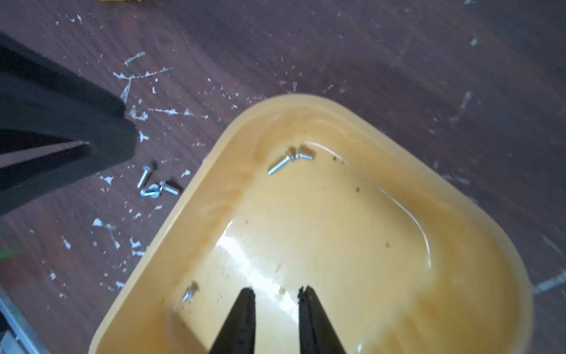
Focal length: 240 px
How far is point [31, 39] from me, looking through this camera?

about 0.236 metres

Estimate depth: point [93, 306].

about 0.234 metres

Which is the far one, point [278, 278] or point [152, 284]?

point [278, 278]

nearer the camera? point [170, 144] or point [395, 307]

point [395, 307]

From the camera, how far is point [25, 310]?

about 0.255 metres

